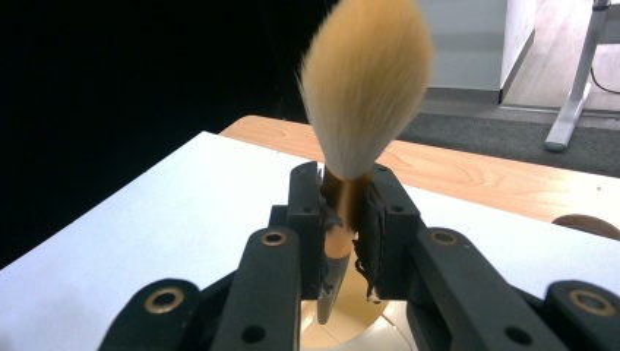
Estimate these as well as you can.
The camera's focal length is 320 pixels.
Estimate depth: the fluffy bristles at (x=363, y=88). I need it in cm.
6.8 cm

Report the depth value at the spot at pixel (x=186, y=34). I need it in cm.
110.5 cm

In the actual world, the fluffy bristles at (x=363, y=88) is how far from the spot at pixel (x=411, y=144), in cm?
37.9 cm

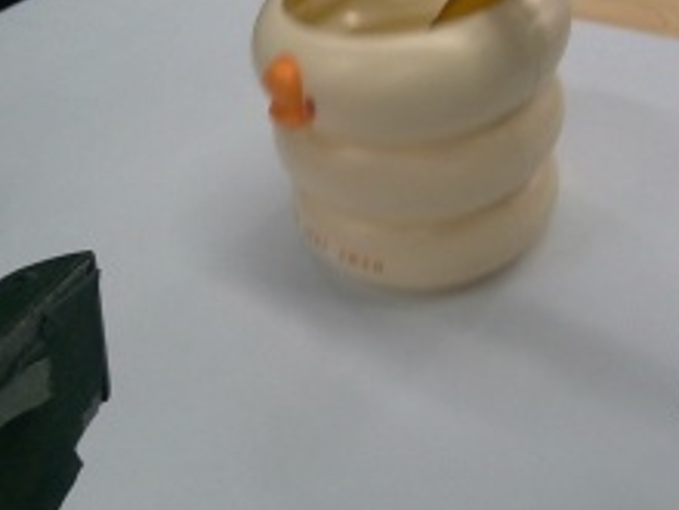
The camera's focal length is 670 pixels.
Estimate depth: the spot at pixel (x=81, y=57). I need it in cm.
44.7 cm

Report the depth value at the cream ribbed cup at (x=415, y=131). I need it in cm.
19.3 cm

In the actual world, the cream ribbed cup at (x=415, y=131) is how far from the spot at pixel (x=347, y=332), in cm?
8.3 cm

